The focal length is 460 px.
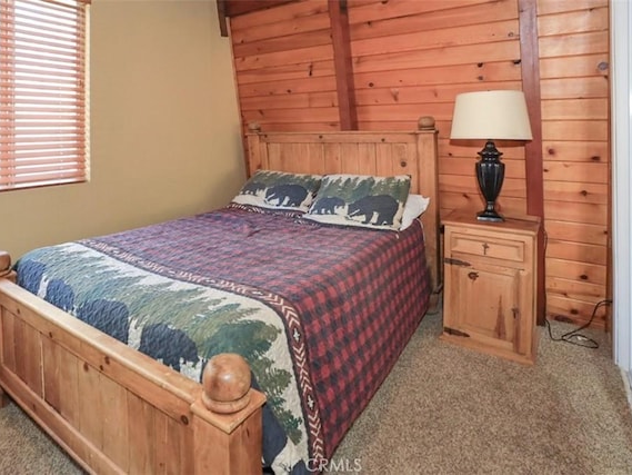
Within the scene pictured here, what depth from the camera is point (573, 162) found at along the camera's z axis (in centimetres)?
252

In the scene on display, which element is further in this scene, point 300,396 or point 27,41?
point 27,41

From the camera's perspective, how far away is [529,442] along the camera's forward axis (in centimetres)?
177

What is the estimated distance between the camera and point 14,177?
8.13ft

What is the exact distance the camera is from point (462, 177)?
291 cm

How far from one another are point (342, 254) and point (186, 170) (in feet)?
5.80

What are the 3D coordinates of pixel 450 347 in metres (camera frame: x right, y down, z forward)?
(0.73, 0.60, 2.54)

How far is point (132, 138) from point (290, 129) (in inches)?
45.5

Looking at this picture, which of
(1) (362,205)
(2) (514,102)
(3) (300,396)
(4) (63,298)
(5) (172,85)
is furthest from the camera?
(5) (172,85)

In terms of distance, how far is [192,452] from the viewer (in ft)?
3.68

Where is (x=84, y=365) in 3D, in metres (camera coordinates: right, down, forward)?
(-0.74, 0.41, 1.45)

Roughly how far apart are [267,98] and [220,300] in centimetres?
240

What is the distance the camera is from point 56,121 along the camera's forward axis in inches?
103

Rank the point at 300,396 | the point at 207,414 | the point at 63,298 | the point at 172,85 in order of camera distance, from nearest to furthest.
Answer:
the point at 207,414, the point at 300,396, the point at 63,298, the point at 172,85

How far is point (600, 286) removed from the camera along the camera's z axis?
2643 mm

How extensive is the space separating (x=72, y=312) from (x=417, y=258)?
1.81 meters

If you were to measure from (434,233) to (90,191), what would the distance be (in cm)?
214

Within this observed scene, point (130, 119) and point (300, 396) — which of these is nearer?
point (300, 396)

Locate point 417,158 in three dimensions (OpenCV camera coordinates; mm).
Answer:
(626, -489, 2895)

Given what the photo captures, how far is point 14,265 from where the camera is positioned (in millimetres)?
2075

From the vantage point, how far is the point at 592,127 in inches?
94.8

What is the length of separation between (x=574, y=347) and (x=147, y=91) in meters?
2.99

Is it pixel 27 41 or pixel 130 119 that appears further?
pixel 130 119
